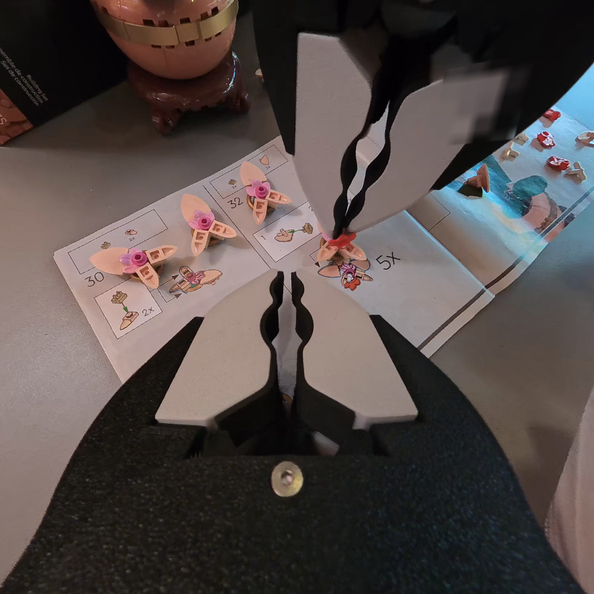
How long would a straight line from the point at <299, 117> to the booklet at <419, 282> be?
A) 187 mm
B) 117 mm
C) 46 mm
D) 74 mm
B

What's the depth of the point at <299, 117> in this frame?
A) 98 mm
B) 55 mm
A

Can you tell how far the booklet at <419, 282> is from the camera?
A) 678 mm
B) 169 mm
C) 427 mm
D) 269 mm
B

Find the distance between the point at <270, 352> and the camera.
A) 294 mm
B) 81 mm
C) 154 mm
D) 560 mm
B

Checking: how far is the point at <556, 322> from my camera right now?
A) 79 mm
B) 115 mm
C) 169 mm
C

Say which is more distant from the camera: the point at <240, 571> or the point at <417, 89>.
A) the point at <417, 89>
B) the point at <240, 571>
A

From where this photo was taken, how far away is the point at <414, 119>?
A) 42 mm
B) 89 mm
B

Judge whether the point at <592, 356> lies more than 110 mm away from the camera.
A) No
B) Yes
B

